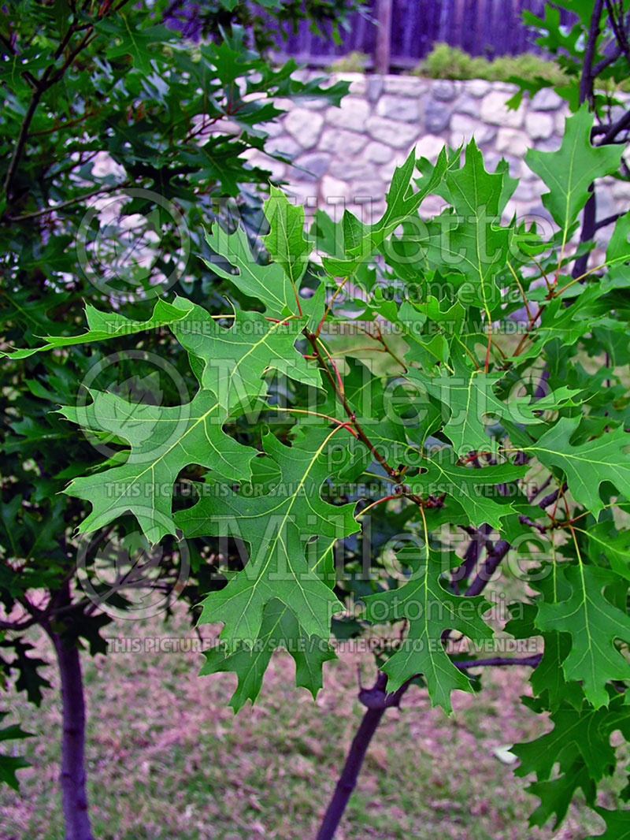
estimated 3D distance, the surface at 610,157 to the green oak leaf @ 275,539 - 0.346 m.
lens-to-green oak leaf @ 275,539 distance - 0.730 m.
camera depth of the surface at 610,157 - 0.785 m.
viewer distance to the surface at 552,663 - 0.776 m.
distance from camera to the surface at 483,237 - 0.750 m.
